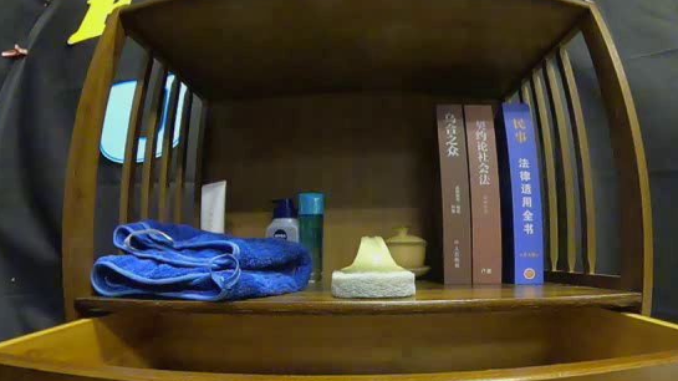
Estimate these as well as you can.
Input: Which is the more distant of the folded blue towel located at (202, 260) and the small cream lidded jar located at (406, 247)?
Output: the small cream lidded jar
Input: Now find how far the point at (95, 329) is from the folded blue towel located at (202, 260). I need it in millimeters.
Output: 120mm
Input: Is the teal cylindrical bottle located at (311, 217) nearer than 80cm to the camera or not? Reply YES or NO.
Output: YES
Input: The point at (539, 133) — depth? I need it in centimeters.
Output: 55.3cm
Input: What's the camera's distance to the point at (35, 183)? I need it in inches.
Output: 40.1in
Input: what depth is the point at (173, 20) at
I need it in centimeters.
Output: 44.4cm
